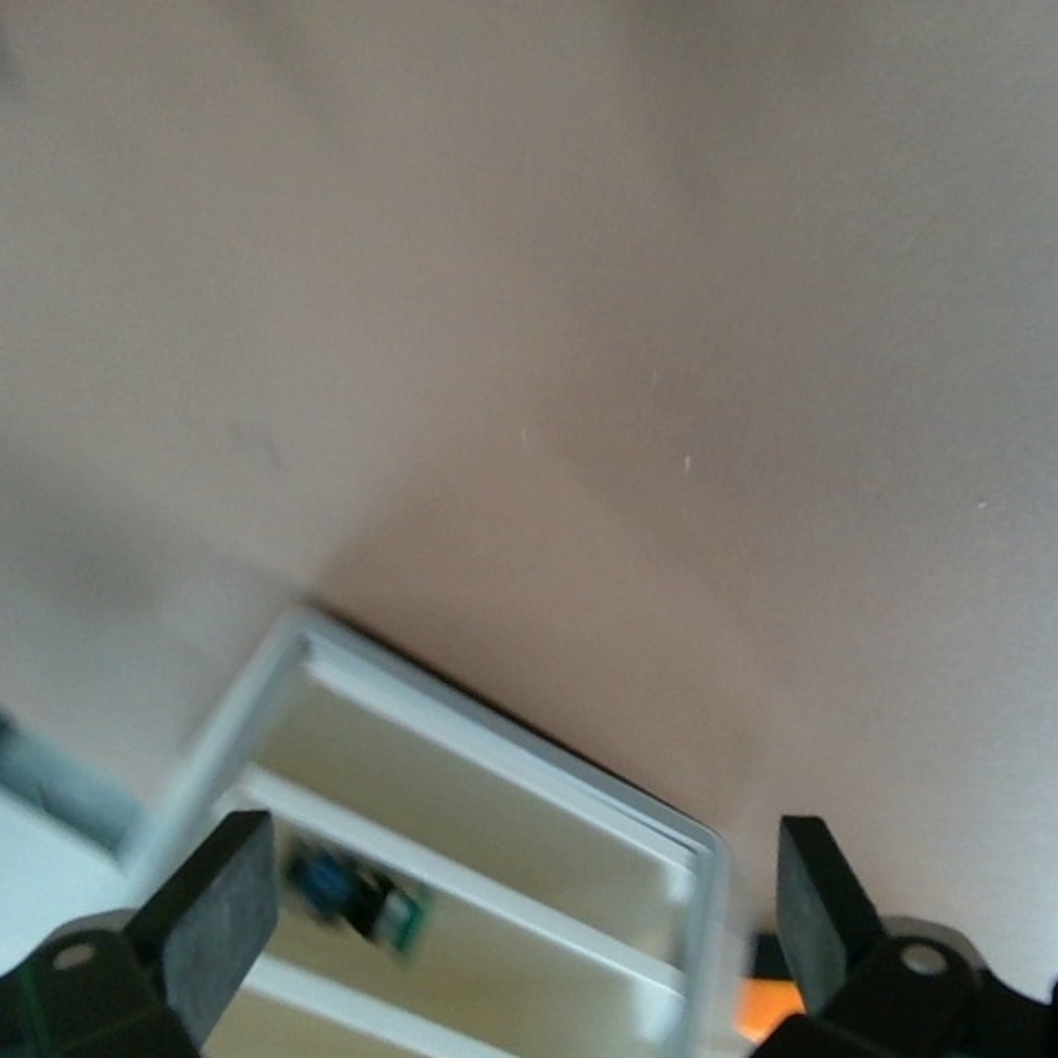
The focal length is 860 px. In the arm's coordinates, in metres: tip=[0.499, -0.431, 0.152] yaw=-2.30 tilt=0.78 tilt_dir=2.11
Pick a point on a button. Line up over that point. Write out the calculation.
Button: at (349, 895)
Spot straight below the gripper: (684, 377)
Offset right in the picture ≈ -0.131 m
Offset up in the picture ≈ -0.271 m
Picture right, in the arm's axes = (cos(yaw), sin(yaw)) = (cos(-2.30), sin(-2.30)) = (-0.666, -0.746)
Picture up, in the arm's axes = (-sin(yaw), cos(yaw)) = (0.746, -0.666)
Move = offset right × picture right + offset up × picture up = -0.131 × (-0.666, -0.746) + (-0.271) × (0.746, -0.666) = (-0.115, 0.278) m
Goal = tip + move = (0.499, -0.431) + (-0.115, 0.278) = (0.384, -0.153) m
Distance to move = √((-0.115)² + 0.278²) = 0.301 m
Already lined up (within 0.02 m)? 0.301 ≥ 0.02, so no
